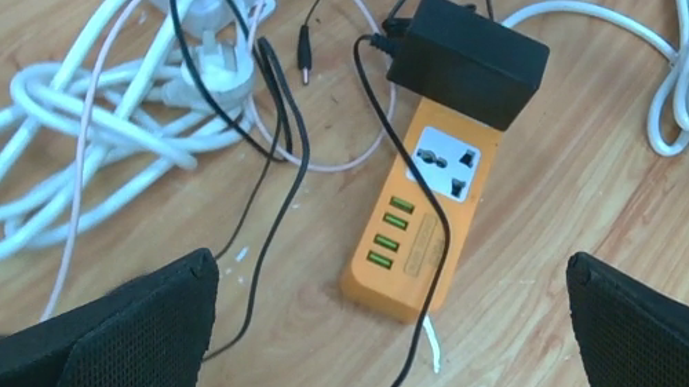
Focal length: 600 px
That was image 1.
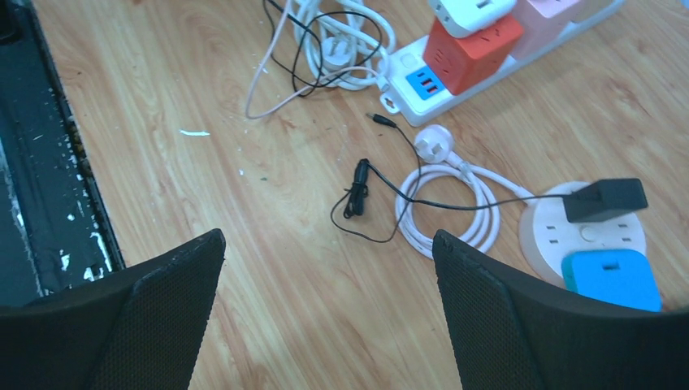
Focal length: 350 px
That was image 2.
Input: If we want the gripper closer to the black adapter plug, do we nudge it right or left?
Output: Right.
